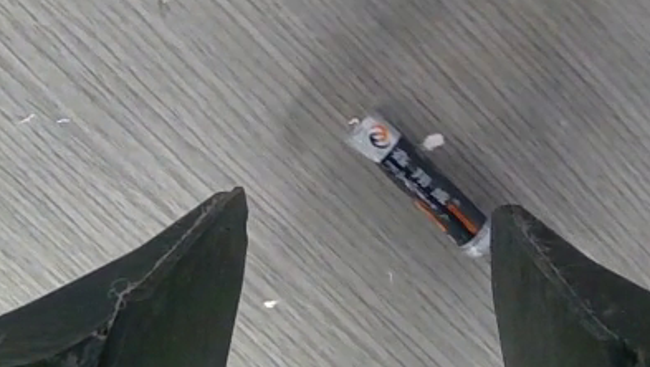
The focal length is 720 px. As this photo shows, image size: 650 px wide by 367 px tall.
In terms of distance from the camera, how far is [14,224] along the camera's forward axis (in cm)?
19.6

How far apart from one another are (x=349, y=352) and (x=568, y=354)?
111mm

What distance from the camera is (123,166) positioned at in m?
0.184

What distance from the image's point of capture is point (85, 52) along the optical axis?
174 millimetres

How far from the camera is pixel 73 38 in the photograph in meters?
0.173

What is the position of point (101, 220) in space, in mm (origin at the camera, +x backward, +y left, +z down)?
(-191, 57, 9)

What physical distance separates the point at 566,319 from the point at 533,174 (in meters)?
0.082

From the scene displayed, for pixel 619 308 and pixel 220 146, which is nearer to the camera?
pixel 619 308

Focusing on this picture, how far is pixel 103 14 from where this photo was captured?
0.170 metres

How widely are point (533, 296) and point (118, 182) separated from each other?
0.383 ft

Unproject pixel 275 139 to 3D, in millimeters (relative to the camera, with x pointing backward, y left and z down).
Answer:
(-174, 12, -11)

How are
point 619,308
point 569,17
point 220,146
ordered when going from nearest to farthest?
point 619,308 < point 569,17 < point 220,146

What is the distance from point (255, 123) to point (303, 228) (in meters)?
0.029

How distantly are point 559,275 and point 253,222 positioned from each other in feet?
0.325

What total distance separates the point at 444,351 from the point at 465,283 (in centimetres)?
2.1

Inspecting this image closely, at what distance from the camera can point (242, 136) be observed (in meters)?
0.175

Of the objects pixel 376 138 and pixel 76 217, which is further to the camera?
pixel 76 217

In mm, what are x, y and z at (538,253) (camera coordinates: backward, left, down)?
(-106, -32, 11)

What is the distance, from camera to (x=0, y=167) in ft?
0.625

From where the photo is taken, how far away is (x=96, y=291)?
0.095 meters

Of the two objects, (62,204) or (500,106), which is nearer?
(500,106)

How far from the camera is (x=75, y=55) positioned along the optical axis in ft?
0.573

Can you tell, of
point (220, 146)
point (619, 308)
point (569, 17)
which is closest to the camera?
point (619, 308)
